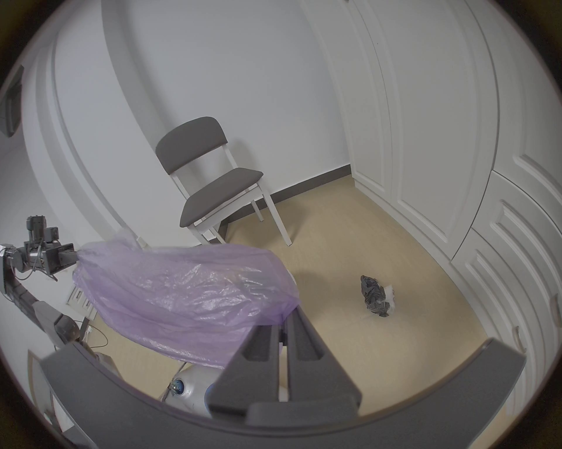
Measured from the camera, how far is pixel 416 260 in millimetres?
498

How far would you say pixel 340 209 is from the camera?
0.92 meters

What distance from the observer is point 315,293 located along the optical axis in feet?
1.93

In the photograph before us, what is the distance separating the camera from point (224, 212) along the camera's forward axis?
0.59m

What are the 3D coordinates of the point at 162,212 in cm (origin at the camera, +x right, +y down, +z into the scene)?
(-78.4, -7.8, 84.9)

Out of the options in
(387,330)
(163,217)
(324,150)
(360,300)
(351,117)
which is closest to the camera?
(387,330)

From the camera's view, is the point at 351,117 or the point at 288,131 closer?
the point at 351,117

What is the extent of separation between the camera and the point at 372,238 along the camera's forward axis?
0.68 meters

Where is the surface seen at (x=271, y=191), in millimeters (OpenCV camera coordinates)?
(-74, -269, 1191)

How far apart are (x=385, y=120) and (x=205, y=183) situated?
3.823 ft

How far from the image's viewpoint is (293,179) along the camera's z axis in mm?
1159

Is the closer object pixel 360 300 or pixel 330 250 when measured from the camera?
pixel 360 300

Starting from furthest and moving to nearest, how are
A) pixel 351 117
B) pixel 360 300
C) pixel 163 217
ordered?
pixel 163 217
pixel 351 117
pixel 360 300

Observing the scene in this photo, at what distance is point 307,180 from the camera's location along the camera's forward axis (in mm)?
1178

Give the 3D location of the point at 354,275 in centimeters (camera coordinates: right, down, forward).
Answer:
(30.7, 21.3, 58.1)

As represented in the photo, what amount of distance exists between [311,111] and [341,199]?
0.65m

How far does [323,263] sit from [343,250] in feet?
0.39

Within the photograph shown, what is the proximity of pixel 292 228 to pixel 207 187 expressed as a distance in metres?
0.55

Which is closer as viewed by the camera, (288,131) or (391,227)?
(391,227)

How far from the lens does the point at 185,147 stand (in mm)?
678

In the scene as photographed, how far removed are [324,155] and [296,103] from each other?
42.7 cm

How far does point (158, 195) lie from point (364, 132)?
122.3cm

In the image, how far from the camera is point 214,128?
71.5cm
